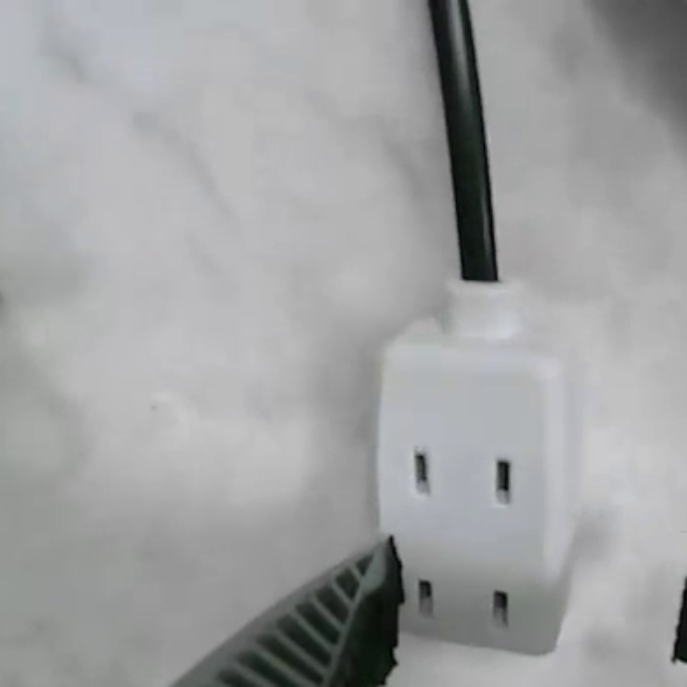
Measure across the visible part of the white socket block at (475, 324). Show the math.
Actual span ≈ 8.3 cm
Edges: (475, 60), (475, 645)
Apparent span = 645 − 60 = 585 px
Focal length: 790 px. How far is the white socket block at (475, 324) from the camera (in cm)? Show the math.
Depth = focal length × actual span / apparent span = 790 × 8.3 / 585 = 11.2 cm
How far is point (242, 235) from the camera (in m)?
0.105
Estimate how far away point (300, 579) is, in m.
0.131
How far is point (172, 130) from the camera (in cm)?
9.9
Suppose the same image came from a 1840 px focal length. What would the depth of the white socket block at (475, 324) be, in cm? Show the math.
Depth = focal length × actual span / apparent span = 1840 × 8.3 / 585 = 26.1 cm
